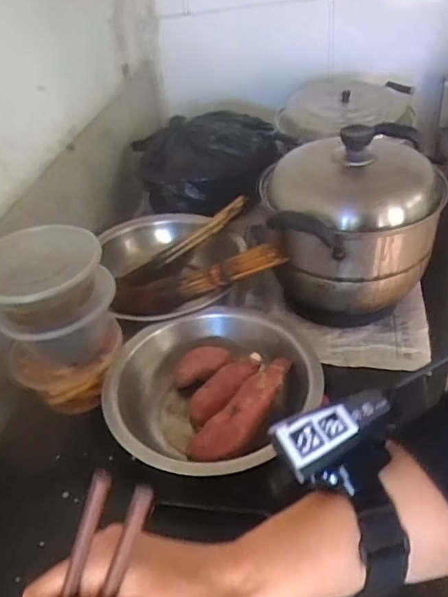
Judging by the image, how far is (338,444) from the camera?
0.956 feet

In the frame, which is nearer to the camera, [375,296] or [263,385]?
[263,385]

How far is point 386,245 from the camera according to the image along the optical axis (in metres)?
0.671

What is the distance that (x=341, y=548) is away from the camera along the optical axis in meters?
0.281

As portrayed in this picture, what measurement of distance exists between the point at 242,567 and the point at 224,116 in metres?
0.907

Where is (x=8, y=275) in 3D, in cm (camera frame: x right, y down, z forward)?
(-23.9, -2.5, 59.1)

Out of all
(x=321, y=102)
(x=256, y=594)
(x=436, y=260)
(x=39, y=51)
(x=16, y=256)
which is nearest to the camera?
(x=256, y=594)

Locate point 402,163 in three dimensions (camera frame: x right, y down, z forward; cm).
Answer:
(23.8, -18.0, 71.8)

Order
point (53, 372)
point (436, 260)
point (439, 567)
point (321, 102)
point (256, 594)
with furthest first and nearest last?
point (436, 260) > point (321, 102) > point (53, 372) > point (439, 567) > point (256, 594)

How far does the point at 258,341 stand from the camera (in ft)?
2.409

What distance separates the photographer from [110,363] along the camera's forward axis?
26.68 inches

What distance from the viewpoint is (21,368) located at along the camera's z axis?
0.685m

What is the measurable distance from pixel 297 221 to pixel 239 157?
1.146 ft

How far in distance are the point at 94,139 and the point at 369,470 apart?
787 mm

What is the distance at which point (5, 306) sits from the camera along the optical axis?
0.582m

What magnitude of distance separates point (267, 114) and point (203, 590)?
97.7 cm

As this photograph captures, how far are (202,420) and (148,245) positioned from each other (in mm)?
354

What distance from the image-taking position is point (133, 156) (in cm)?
105.0

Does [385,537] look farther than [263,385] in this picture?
No

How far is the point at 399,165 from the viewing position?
71.3 cm

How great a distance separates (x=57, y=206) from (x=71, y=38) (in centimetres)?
28.3

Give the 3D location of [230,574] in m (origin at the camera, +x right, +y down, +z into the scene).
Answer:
(0.003, 0.140, 0.272)

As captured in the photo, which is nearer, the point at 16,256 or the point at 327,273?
the point at 16,256
